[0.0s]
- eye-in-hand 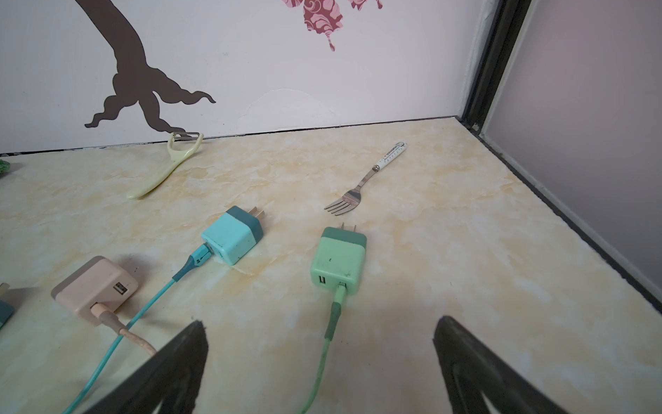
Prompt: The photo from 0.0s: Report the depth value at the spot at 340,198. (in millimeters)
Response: 291

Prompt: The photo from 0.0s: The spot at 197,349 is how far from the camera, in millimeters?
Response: 88

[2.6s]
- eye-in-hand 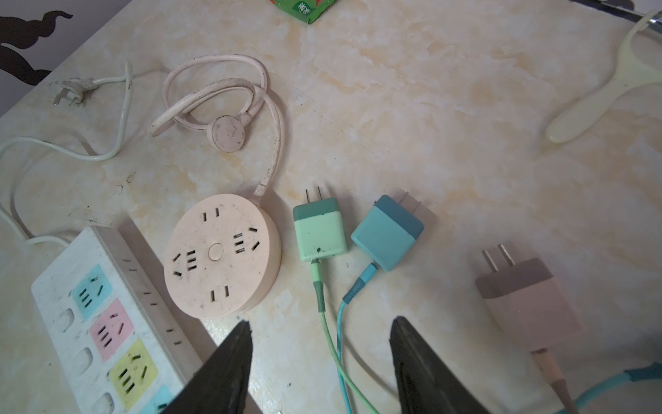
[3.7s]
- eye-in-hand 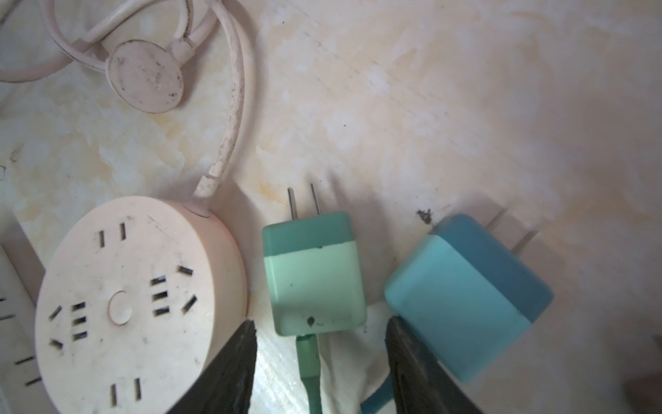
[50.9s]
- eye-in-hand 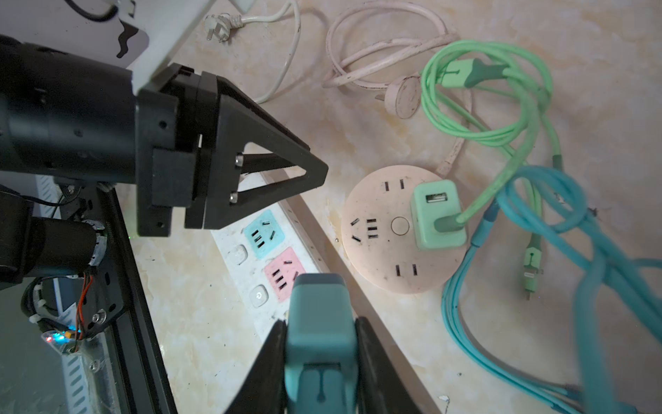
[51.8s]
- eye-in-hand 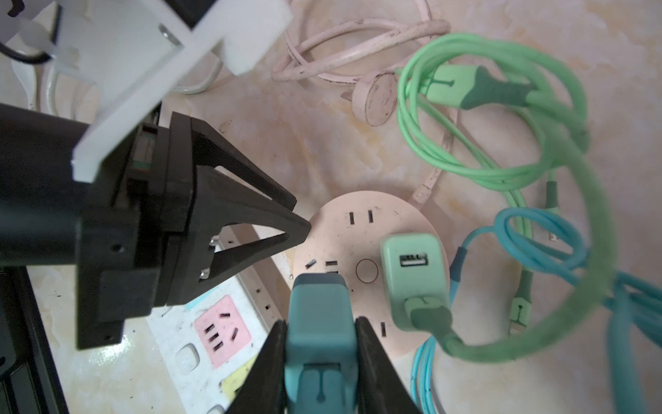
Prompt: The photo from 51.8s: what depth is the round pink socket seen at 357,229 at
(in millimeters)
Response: 161

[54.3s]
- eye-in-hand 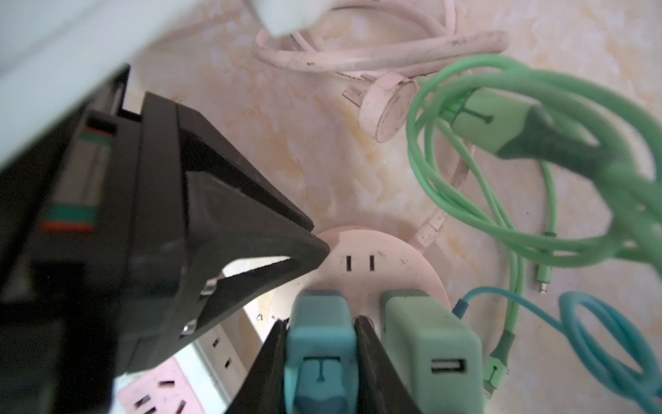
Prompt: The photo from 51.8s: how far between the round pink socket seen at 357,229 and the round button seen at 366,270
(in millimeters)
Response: 25

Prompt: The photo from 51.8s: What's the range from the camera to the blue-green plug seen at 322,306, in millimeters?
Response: 97

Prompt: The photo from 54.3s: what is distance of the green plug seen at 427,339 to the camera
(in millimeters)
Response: 88

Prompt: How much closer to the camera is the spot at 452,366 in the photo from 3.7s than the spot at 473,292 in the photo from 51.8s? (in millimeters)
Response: 84

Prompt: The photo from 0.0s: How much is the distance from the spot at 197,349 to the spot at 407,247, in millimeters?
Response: 194

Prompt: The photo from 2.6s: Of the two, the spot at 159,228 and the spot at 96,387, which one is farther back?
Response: spot at 159,228

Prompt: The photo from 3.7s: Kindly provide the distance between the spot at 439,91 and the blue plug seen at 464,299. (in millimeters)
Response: 97

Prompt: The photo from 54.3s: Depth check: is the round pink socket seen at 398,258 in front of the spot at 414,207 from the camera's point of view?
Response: Yes

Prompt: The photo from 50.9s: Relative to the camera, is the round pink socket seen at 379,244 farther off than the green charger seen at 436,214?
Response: Yes

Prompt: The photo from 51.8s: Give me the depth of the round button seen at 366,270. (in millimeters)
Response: 159

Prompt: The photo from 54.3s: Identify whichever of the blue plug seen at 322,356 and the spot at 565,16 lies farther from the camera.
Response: spot at 565,16

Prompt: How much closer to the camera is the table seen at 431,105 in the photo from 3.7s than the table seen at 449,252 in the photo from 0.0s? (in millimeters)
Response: 106

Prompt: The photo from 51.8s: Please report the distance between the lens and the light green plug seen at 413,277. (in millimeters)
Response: 111

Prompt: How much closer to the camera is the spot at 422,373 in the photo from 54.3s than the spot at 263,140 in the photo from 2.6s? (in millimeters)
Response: 175

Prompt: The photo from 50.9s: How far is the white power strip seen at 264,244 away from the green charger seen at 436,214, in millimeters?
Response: 151

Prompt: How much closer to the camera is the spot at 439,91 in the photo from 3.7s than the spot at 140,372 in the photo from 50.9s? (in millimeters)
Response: 135

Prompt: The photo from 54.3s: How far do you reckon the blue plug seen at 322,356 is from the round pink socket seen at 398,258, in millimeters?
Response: 68

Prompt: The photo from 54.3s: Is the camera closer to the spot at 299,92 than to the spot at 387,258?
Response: No

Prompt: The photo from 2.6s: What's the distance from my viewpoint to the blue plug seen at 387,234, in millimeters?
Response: 190

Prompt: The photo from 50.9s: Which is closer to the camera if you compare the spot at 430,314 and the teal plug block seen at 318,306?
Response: teal plug block seen at 318,306

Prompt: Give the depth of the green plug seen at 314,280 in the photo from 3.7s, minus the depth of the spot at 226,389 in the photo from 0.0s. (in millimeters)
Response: -63

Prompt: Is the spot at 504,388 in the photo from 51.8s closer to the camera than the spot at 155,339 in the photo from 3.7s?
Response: No

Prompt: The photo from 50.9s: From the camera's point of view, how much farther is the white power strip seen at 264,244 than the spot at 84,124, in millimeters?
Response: 125

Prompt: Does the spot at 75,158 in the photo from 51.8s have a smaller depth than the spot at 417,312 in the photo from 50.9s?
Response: Yes

